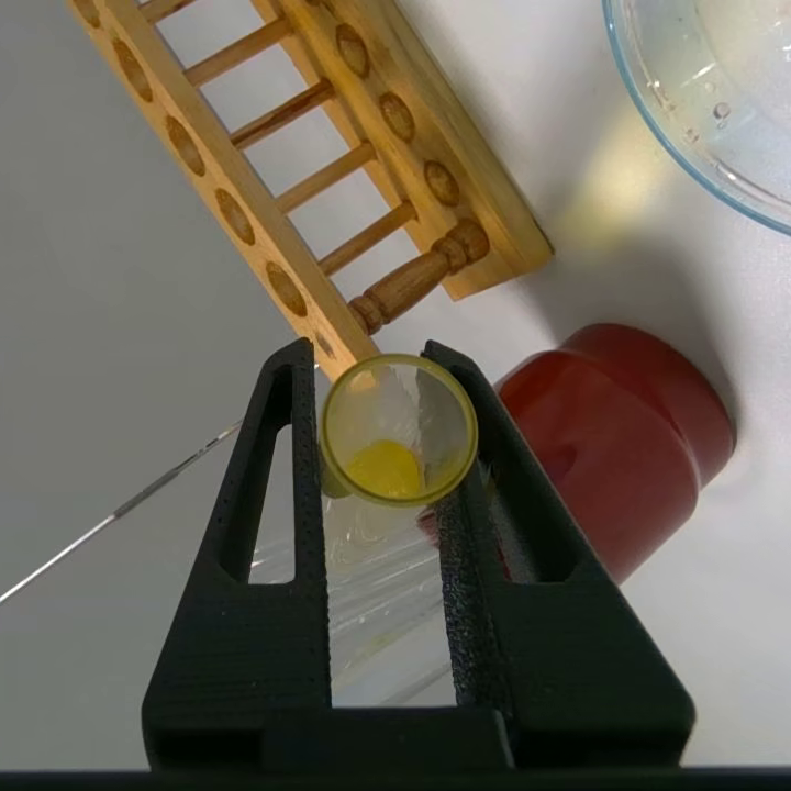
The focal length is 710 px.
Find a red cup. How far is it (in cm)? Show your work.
Pixel: (613, 404)
Endpoints: (571, 338), (685, 520)
Span in pixels = sqrt((685 - 571)**2 + (520 - 338)**2) = 215 px
Actual span ~ 7.2 cm
Distance from the camera = focal length * actual span / span in pixels = 710 * 7.2 / 215 = 23.8 cm
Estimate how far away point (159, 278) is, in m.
0.434
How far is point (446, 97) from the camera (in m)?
0.246
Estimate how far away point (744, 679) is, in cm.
33.6
